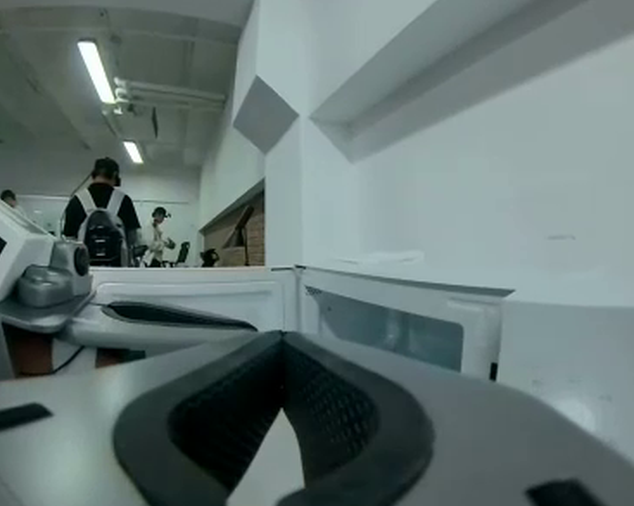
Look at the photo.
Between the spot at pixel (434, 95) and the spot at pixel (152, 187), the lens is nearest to the spot at pixel (434, 95).
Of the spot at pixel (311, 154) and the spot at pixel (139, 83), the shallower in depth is the spot at pixel (311, 154).
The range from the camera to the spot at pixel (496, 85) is 0.427 metres.
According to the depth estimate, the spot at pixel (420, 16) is 0.380 metres from the camera.
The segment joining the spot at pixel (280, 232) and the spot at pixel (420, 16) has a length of 0.809 metres.
